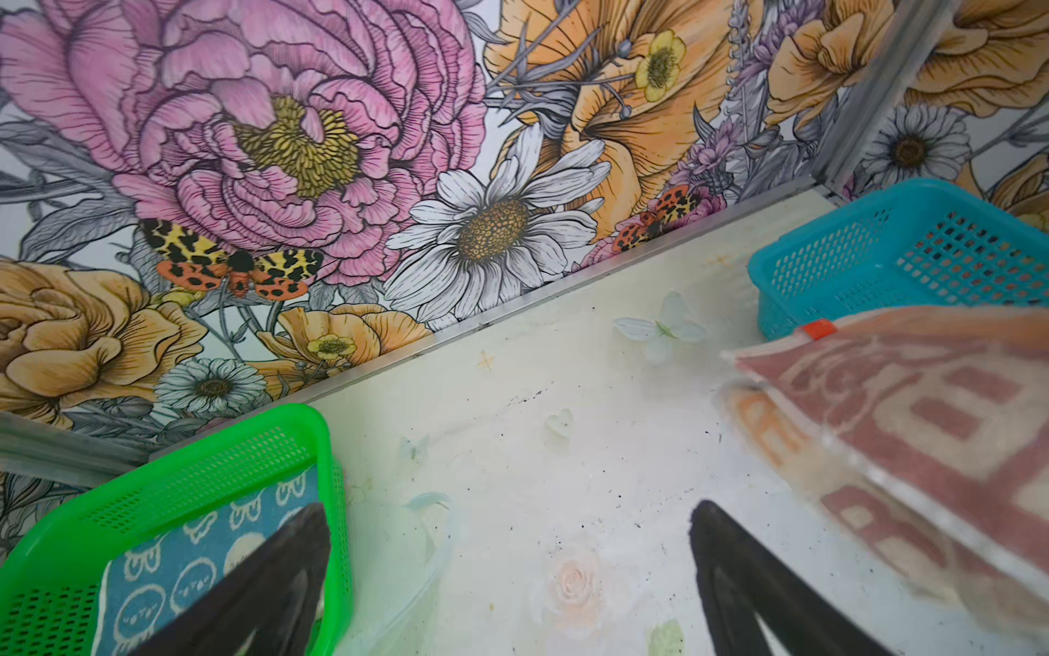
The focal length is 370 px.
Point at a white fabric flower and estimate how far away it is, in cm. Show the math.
Location: (493, 235)
Edges: (385, 287), (610, 165)
Span in pixels = sqrt((610 - 385)^2 + (287 - 165)^2) = 256 px
Physical span: about 33.2 cm
Distance = focal length * physical span / span in pixels = 370 * 33.2 / 256 = 48.0 cm
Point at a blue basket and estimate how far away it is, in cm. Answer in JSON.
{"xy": [919, 244], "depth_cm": 45.5}
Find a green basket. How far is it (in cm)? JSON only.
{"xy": [278, 443], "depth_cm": 45.4}
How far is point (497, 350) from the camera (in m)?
0.539
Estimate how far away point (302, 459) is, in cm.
48.3
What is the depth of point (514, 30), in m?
0.332
